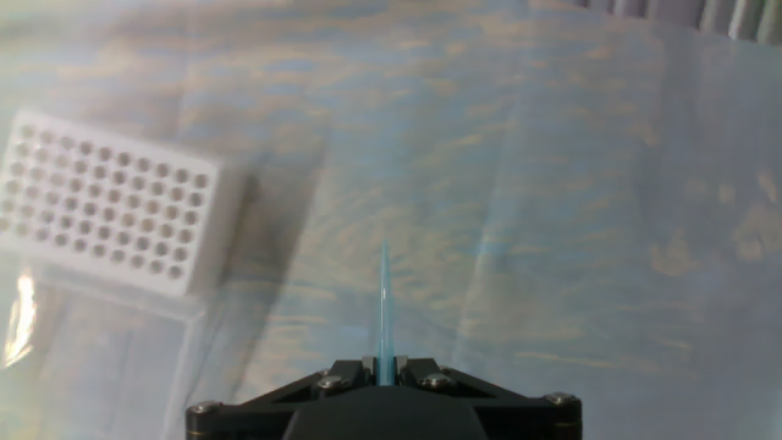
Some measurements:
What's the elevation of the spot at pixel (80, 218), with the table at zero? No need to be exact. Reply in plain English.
Its height is 55 mm.
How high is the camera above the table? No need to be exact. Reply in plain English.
The camera is at 356 mm.
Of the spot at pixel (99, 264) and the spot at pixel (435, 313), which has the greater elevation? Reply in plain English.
The spot at pixel (99, 264) is higher.
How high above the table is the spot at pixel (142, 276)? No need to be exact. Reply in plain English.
It's 54 mm up.
